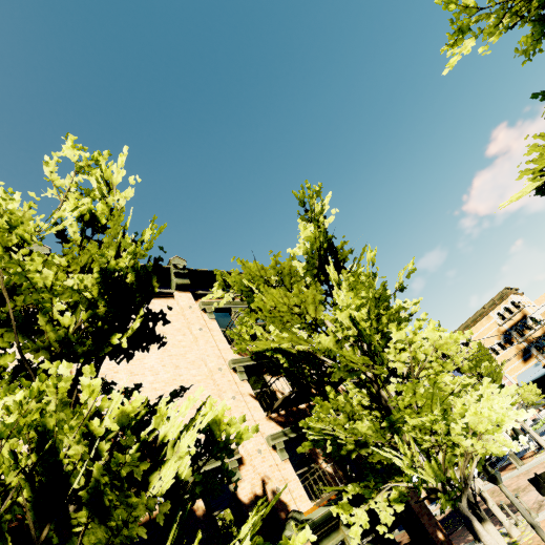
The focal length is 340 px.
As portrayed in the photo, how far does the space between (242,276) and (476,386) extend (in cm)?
2062

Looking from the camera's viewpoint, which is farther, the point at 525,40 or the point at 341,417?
the point at 341,417

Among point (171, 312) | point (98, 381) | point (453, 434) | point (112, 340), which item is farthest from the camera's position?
point (171, 312)

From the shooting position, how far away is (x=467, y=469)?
7.36 m

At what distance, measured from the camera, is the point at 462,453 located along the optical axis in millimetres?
7379

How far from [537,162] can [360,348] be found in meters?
9.89

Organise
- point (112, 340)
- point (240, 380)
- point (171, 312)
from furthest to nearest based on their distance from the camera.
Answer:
1. point (171, 312)
2. point (240, 380)
3. point (112, 340)

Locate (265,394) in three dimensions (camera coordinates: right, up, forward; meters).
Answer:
(-0.28, -4.55, 12.20)

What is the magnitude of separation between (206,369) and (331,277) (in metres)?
5.50

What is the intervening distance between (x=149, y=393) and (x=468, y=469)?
8.46 meters

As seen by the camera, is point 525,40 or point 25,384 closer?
point 25,384

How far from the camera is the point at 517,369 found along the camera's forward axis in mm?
39118

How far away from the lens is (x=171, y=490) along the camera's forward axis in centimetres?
365

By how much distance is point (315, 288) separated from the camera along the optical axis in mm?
8770

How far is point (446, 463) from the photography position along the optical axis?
7.01m

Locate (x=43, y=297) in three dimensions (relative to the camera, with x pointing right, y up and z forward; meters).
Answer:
(-2.99, -0.34, 4.28)

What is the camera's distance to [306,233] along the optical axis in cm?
1033

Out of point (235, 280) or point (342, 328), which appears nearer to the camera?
point (342, 328)

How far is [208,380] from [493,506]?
11.7 m

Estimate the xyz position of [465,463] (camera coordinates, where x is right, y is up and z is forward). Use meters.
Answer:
(3.96, -3.95, 6.80)

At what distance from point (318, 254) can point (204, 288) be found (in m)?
6.73

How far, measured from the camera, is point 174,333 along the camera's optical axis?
12.1 m

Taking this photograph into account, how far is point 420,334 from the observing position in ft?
23.5
